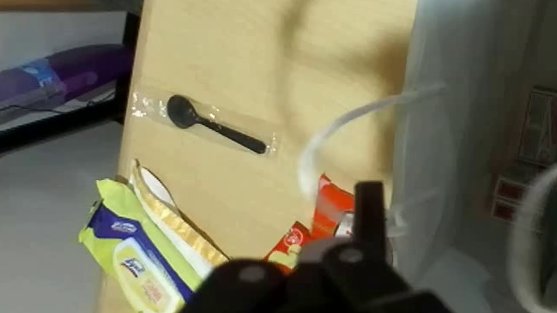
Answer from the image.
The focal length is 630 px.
Which of the wrapped black spoon near <217, 125> and the point at <36, 209> is at the greater distance from the camera? Format: JSON
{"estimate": "point at <36, 209>"}
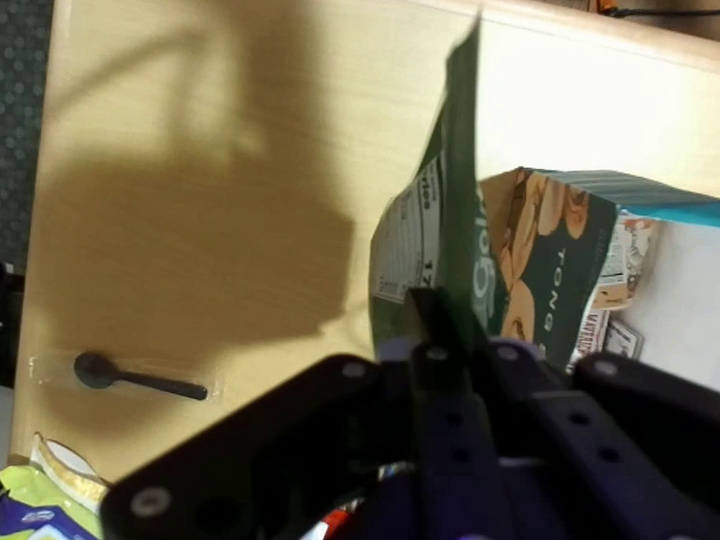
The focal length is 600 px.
Which of the point at <553, 298> and the point at <82, 359> is at the greater distance from the camera? Format: JSON
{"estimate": "point at <82, 359>"}
